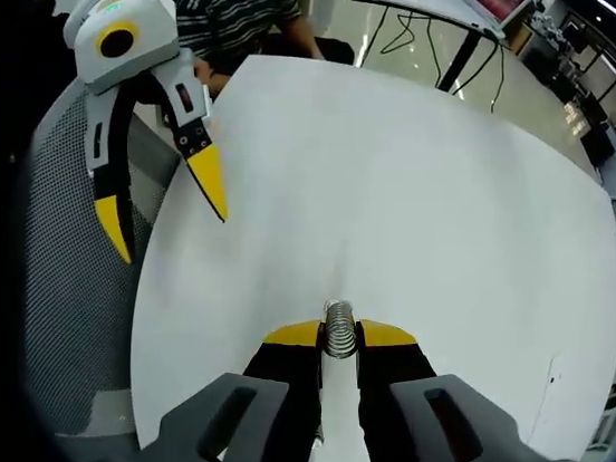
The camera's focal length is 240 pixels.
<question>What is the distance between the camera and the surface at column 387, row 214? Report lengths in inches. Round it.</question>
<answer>9 in</answer>
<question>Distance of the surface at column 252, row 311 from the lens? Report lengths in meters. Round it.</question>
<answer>0.20 m</answer>
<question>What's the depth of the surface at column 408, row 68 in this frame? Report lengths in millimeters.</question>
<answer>1295 mm</answer>
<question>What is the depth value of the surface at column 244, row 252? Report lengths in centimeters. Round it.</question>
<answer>22 cm</answer>
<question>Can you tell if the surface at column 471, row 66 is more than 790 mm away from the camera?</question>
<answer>yes</answer>
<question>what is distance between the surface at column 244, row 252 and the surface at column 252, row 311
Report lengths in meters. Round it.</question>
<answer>0.06 m</answer>
